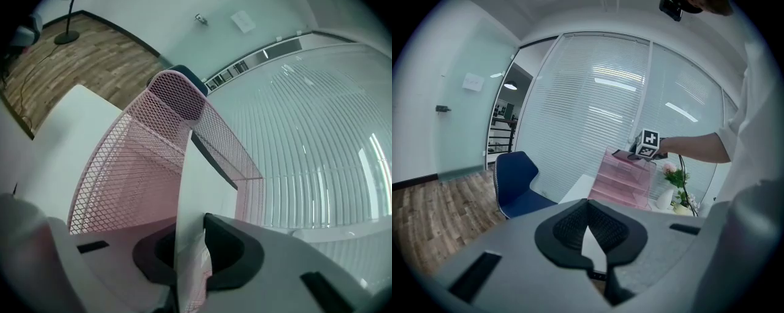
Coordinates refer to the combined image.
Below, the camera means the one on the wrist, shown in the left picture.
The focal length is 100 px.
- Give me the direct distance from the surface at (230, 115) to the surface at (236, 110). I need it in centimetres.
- 5.0 centimetres
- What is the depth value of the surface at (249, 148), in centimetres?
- 38.0 centimetres
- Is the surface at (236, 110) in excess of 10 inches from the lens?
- Yes
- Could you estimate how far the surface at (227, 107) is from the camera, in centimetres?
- 63.4 centimetres
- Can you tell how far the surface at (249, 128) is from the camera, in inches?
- 16.7 inches
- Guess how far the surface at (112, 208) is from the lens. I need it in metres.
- 0.168 metres
